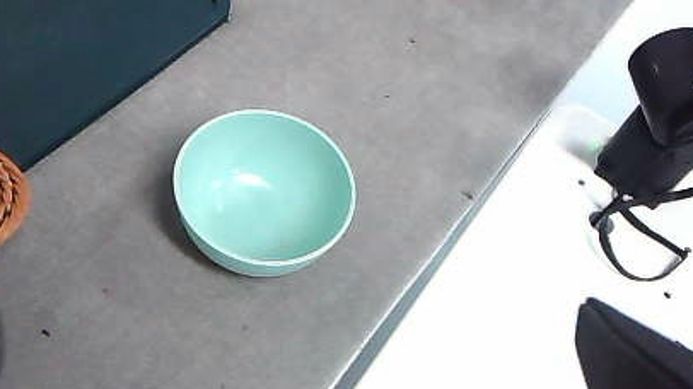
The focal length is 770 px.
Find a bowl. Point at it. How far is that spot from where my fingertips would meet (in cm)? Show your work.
Where the fingertips would meet: at (299, 323), depth ≈ 12.3 cm
Bowl: at (263, 183), depth ≈ 56.1 cm
Forward = object depth - fingertip depth = 56.1 - 12.3 = 43.8 cm
Right of the fingertips ≈ -2.2 cm
Down from the fingertips ≈ 0.4 cm
Distance = √(forward² + right² + down²) = √(43.8² + (-2.2)² + 0.4²) = 43.9 cm
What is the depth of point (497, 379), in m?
0.51
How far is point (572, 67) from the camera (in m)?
0.71
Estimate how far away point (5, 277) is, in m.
0.49
